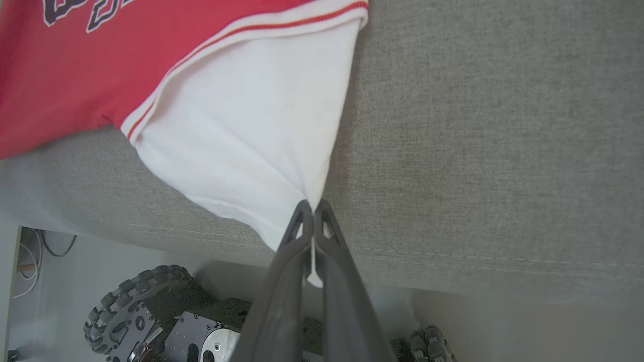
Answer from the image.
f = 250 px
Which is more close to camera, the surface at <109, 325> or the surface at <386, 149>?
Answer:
the surface at <386, 149>
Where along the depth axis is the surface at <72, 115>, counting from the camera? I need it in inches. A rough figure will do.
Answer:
about 7 in
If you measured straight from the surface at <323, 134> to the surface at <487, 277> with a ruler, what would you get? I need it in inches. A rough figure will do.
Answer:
about 4 in
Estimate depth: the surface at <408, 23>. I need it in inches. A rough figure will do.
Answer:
about 4 in
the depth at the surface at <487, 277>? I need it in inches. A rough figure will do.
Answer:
about 5 in
